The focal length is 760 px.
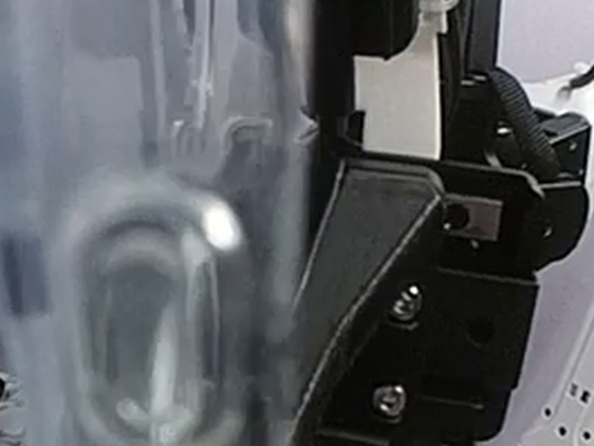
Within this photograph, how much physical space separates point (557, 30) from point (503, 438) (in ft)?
1.352

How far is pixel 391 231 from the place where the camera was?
0.452 ft

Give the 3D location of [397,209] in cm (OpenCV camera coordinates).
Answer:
(1.9, -0.3, 14.2)

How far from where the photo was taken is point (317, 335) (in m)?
0.120

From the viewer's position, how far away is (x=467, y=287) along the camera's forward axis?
0.171m

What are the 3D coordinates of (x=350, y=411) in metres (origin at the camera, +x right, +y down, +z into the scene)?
(0.011, 0.038, 0.150)

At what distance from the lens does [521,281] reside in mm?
168

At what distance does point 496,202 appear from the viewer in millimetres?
165

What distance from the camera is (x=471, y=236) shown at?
169mm

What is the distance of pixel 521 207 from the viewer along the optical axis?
164 mm

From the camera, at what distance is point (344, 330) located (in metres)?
0.122

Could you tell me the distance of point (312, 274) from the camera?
0.423 feet

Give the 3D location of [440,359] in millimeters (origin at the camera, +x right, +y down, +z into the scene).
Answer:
(34, 31, 172)
